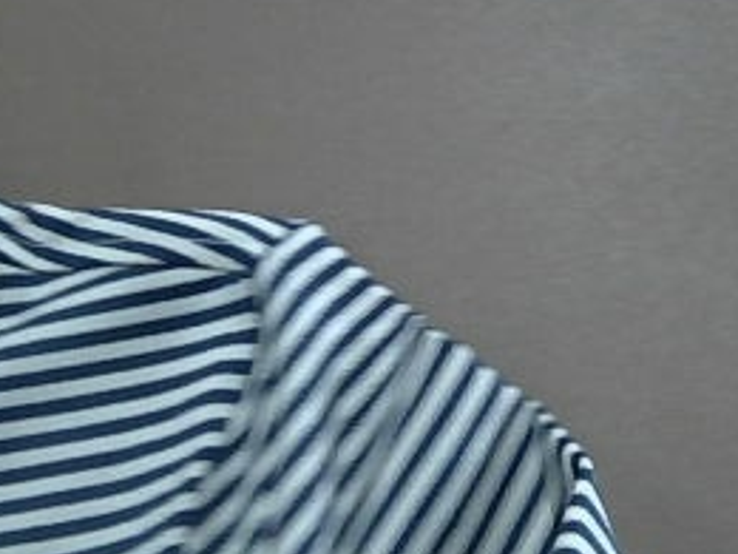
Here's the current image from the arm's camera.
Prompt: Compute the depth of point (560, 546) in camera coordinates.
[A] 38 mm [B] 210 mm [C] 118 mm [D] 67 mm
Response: [B] 210 mm

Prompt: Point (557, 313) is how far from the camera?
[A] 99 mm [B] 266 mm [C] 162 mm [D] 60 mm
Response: [B] 266 mm

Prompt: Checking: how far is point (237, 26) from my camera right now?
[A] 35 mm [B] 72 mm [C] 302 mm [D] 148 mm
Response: [C] 302 mm

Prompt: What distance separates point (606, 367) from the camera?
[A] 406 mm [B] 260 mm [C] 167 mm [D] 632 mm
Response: [B] 260 mm

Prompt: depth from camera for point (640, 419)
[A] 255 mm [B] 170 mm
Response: [A] 255 mm

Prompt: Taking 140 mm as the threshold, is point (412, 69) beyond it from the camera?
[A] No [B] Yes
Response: [B] Yes

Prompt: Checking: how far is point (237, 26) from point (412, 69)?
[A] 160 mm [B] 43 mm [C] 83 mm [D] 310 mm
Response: [B] 43 mm

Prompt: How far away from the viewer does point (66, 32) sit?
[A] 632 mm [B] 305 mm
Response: [B] 305 mm

